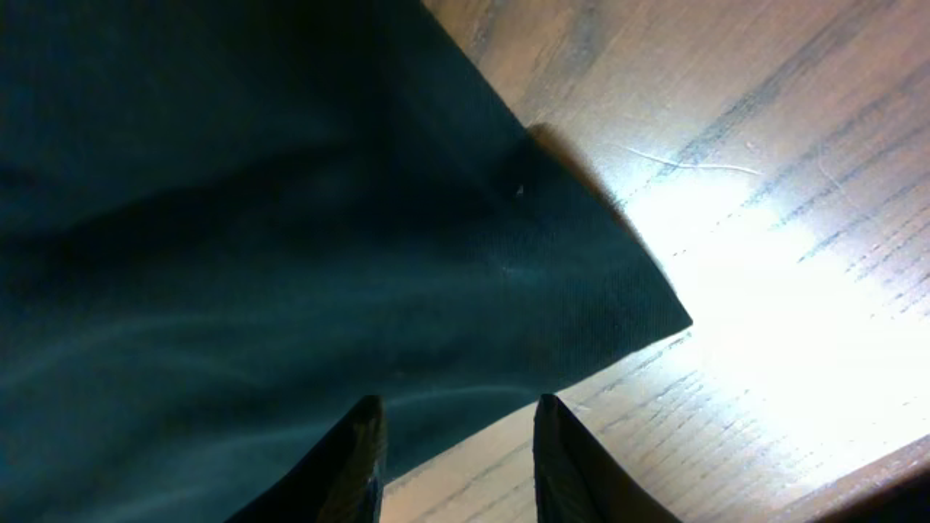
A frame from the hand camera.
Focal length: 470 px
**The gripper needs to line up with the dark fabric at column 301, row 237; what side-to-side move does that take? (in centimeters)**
Left 4.7 centimeters.

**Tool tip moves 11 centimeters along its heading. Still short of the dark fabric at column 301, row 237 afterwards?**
No.

